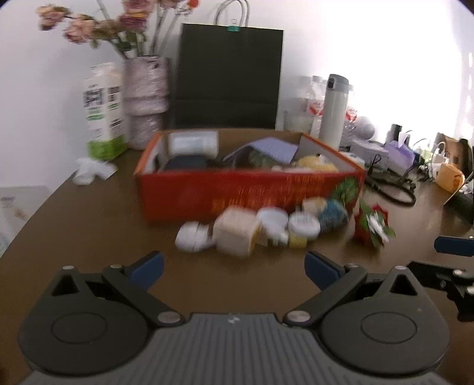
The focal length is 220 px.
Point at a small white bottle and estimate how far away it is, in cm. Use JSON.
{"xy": [193, 237], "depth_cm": 22.9}
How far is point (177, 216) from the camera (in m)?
0.269
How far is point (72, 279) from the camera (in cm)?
6.9
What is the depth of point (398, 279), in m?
0.072
